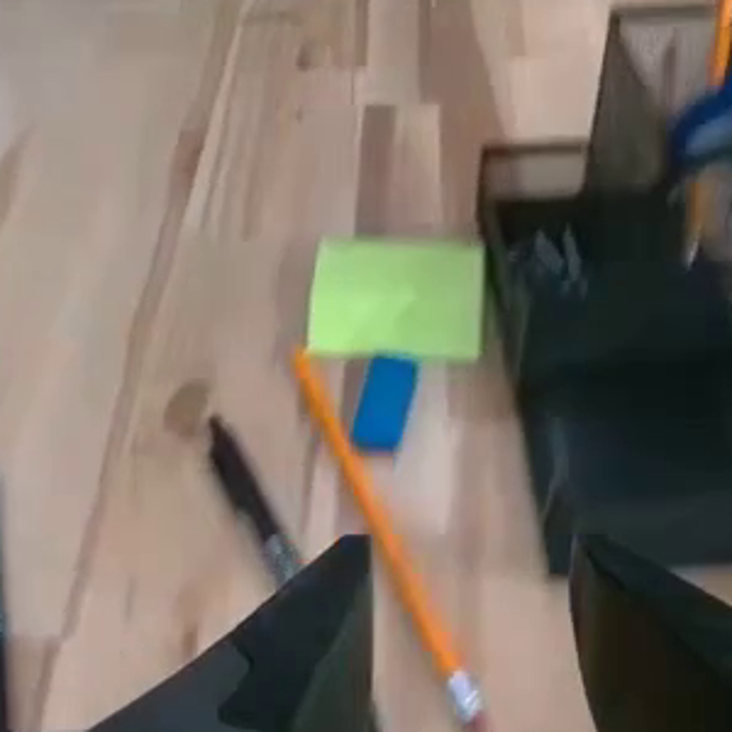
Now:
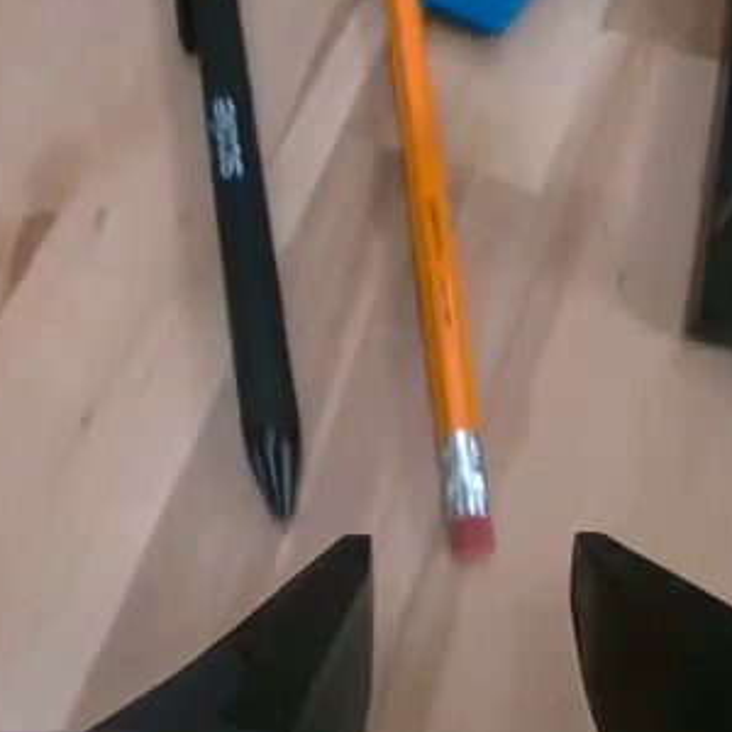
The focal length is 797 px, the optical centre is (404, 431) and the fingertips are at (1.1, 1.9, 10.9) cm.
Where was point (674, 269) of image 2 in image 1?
[531, 542]
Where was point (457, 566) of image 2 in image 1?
out of view
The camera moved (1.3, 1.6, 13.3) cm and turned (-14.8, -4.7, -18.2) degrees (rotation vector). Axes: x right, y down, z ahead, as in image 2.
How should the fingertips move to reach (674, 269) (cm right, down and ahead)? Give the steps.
In image 1: (531, 542)
Lens distortion: small
With the camera's turn undone = (531, 542) rotated by (14.8, 4.7, 18.2) degrees = (588, 383)
Disparity in y = 383 - 269 = 114 px
Pixels from centre = 383 - 431 = -48 px
Depth = (focal length * move down - pixels from centre * move ahead) / disparity = (797 * 1.6 - (-48) * 13.3) / 114 = (1275.2 - (-638.4)) / 114 = 1913.6 / 114 = 16.8 cm
Right of the camera = (x - centre x) * depth / focal length = (674 - 404) * 16.8 / 797 = 5.7 cm
Down from the camera = (y - centre y) * depth / focal length = (269 - 431) * 16.8 / 797 = -3.4 cm
Offset = (right, down, depth) - fingertips = (5.7, -3.4, 16.8) - (1.1, 1.9, 10.9) = (4.6, -5.3, 5.9) cm
Between the fingers? no
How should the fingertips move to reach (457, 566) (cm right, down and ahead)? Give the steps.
In image 1: out of view, so can't triangulate
Depth by eye: about 13.5 cm
Right of the camera = (x - centre x) * depth / focal length = (457 - 404) * 13.5 / 797 = 0.9 cm
Down from the camera = (y - centre y) * depth / focal length = (566 - 431) * 13.5 / 797 = 2.3 cm
Offset = (right, down, depth) - fingertips = (0.9, 2.3, 13.5) - (1.1, 1.9, 10.9) = (-0.2, 0.4, 2.6) cm
Between the fingers? no
